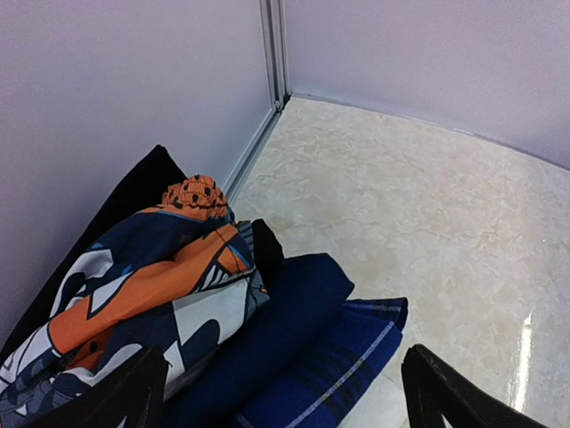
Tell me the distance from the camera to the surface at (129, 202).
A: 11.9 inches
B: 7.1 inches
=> B
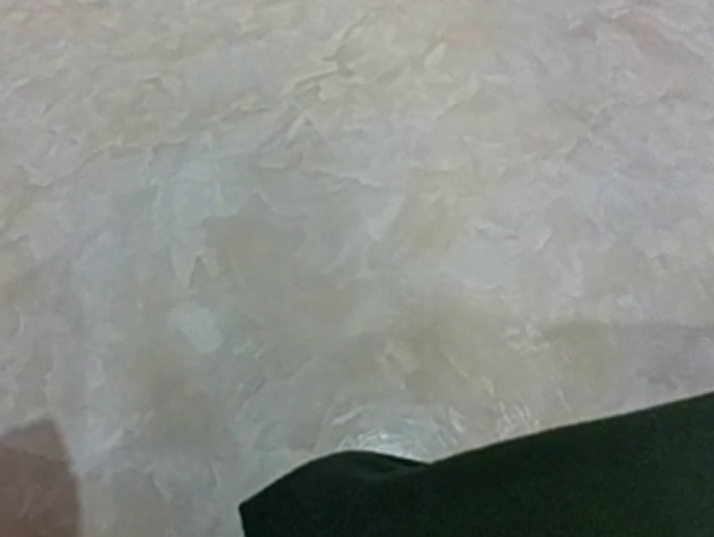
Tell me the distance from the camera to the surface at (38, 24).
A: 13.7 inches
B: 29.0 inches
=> A
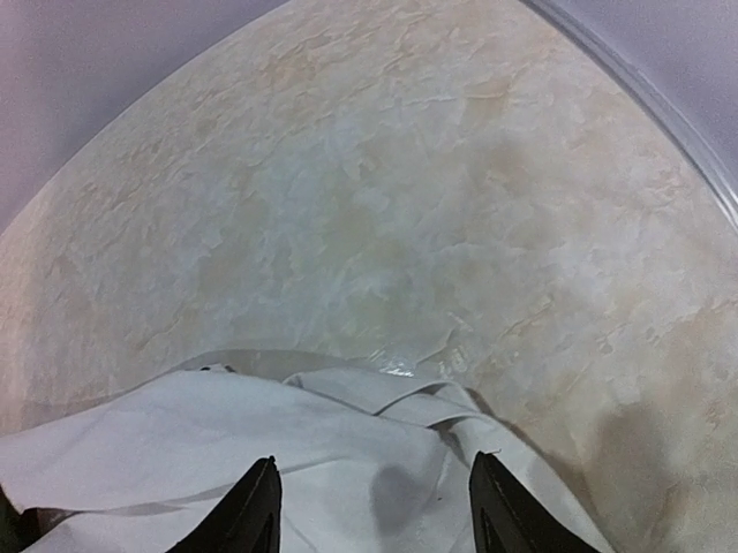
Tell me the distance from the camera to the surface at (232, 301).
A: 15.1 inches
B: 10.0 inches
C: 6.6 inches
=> B
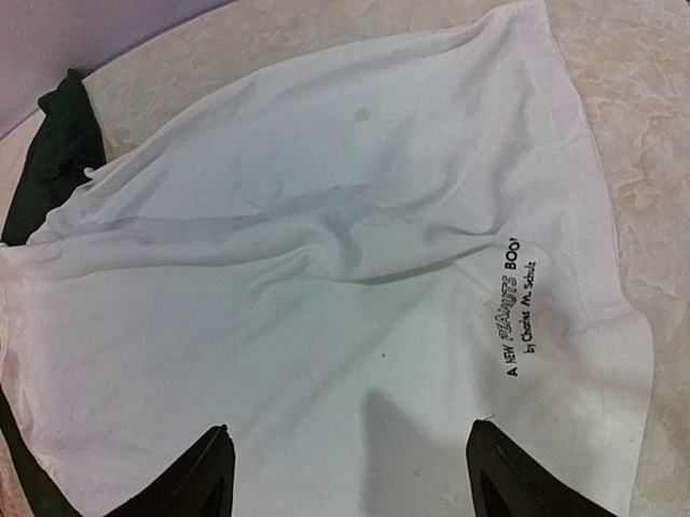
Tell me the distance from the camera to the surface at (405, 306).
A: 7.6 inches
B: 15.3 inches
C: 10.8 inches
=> A
